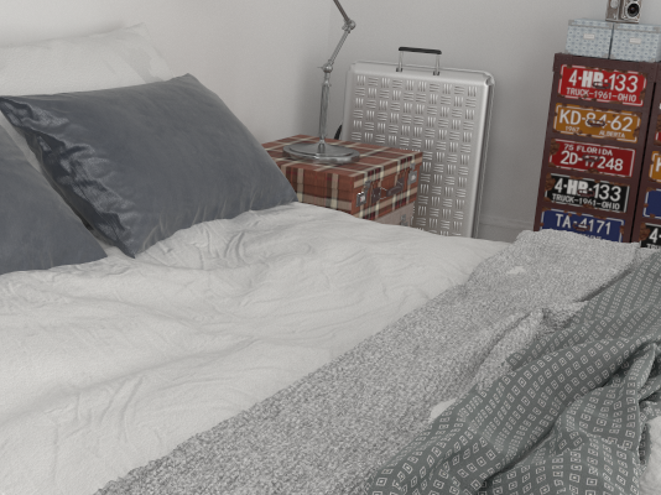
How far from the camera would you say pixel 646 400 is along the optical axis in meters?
1.86

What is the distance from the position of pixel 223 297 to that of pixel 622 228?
2.36 metres

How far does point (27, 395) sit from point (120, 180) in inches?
33.8

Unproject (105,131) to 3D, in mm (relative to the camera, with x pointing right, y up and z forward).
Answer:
(-523, 269, 2540)

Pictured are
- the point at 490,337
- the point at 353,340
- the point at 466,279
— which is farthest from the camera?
the point at 466,279

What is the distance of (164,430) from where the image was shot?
1.58 m

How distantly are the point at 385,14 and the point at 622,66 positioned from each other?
43.4 inches

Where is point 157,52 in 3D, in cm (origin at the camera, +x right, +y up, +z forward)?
(-52, 58, 327)

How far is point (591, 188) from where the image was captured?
13.9ft

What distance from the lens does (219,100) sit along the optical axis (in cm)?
306

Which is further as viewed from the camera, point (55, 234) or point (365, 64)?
point (365, 64)

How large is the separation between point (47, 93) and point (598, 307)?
4.57 ft

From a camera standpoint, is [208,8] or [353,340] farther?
[208,8]

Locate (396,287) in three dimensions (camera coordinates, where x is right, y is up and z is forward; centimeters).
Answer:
(14, -9, 238)

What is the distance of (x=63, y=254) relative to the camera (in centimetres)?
223

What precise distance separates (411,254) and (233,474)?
49.2 inches

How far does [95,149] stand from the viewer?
2.49 m

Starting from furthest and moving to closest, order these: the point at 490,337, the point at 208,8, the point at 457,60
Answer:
1. the point at 457,60
2. the point at 208,8
3. the point at 490,337

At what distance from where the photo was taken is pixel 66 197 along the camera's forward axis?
2526 millimetres

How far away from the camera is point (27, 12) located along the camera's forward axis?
3.03 metres

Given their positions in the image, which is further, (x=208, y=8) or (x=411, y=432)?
(x=208, y=8)

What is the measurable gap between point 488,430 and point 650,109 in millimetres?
2800

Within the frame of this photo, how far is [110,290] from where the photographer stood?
2.16m
